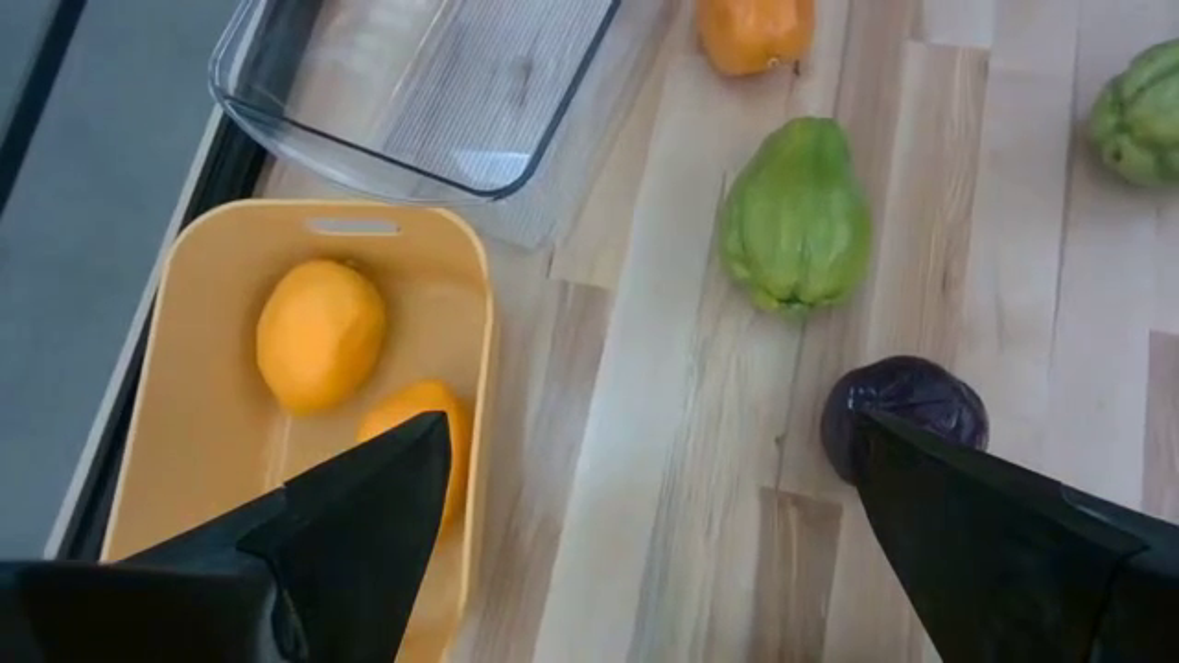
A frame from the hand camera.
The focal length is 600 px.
(1) How wide should I open the fingers to get around the yellow fruit located at (321, 323) in cm? Just the number.
Solution: 5.7
